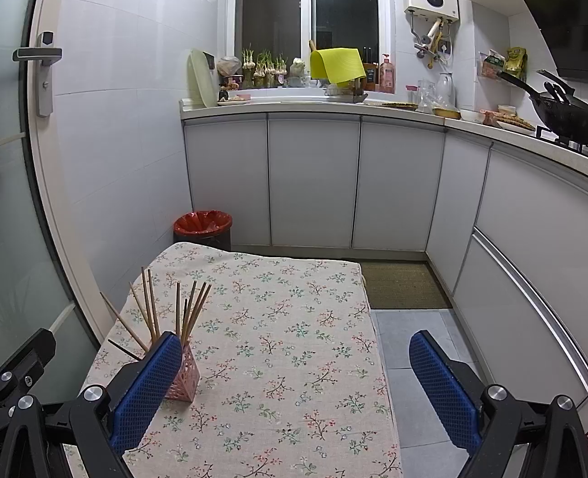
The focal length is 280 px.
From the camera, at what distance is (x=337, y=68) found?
118.8cm

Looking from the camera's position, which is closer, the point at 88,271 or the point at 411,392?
the point at 88,271

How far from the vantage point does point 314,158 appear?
118.3cm

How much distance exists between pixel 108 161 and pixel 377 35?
1.716 m

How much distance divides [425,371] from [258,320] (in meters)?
0.549

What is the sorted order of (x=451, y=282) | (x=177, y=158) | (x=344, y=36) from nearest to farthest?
(x=451, y=282) < (x=177, y=158) < (x=344, y=36)

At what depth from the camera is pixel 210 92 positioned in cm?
125.4

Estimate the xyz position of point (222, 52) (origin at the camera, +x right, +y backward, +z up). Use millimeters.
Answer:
(-468, -1502, 1231)

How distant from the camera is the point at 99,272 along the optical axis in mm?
675

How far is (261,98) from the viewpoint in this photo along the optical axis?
5.058 feet

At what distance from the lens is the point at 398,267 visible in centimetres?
135.4

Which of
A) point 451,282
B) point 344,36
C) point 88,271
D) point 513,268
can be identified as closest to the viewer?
point 88,271

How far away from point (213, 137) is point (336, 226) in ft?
2.310

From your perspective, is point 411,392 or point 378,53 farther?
point 378,53

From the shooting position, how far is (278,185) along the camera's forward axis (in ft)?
4.094

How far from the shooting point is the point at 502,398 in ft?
0.189

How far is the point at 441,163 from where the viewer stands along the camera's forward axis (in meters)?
1.129

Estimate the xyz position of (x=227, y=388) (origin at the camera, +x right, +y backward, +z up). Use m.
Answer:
(-0.122, -0.447, -0.269)

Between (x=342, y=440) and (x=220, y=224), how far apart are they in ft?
3.326

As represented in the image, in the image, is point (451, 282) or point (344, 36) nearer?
point (451, 282)

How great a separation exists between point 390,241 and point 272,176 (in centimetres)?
64.7

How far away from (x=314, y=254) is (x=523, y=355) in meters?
1.030

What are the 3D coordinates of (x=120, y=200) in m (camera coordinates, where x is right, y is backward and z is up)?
(-0.555, -0.774, 0.133)
